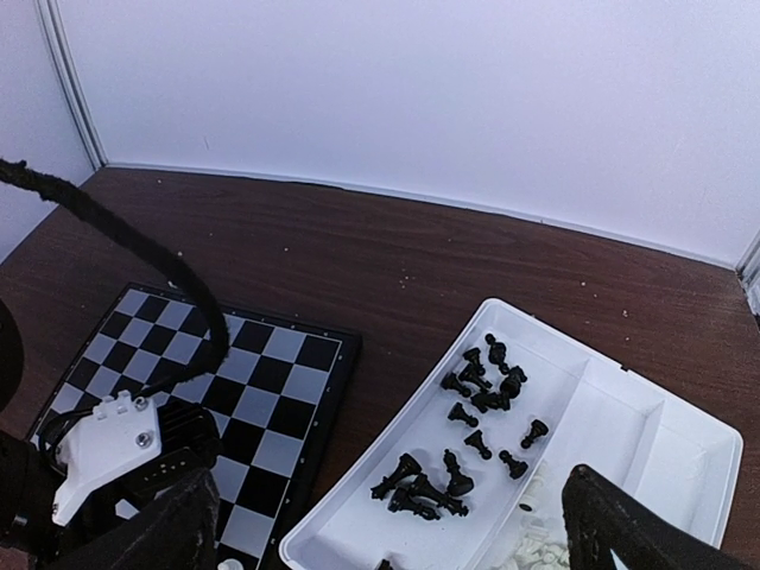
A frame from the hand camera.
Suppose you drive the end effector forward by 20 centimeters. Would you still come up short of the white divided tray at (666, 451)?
no
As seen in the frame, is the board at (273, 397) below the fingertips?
No.
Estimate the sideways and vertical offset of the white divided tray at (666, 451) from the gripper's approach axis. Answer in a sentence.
It's 24.3 centimeters right and 15.8 centimeters down in the gripper's frame.
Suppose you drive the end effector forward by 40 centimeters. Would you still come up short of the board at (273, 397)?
no
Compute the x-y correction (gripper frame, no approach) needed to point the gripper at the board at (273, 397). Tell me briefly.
Go 9.3 centimeters left and 12.1 centimeters down.
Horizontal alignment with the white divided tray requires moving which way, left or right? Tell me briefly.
Easy: right.
